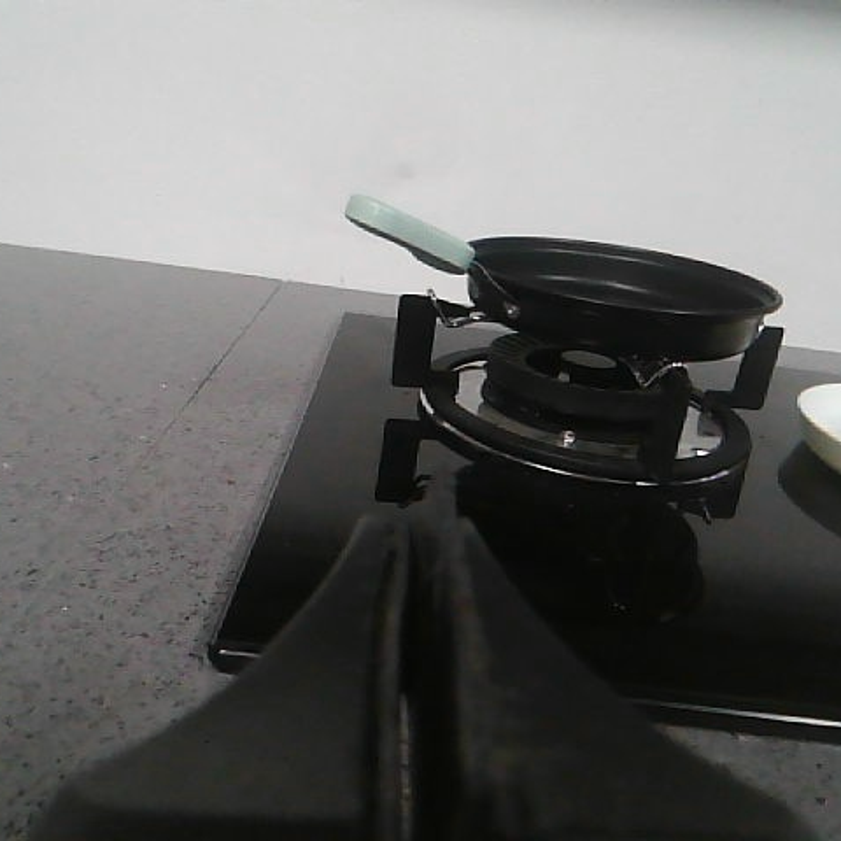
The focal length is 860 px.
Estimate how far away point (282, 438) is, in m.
0.413
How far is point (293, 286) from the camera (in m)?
0.712
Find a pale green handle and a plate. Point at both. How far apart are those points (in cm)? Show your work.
Pale green handle: pixel (440, 249), depth ≈ 37.0 cm
Plate: pixel (840, 412), depth ≈ 49.2 cm
Gap across the image ≈ 24.1 cm
Depth gap = 49.2 - 37.0 = 12.2 cm
Straight-line distance = sqrt(gap across the image^2 + depth gap^2) = sqrt(24.1^2 + 12.2^2) = 27.0 cm
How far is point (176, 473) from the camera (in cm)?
36.2
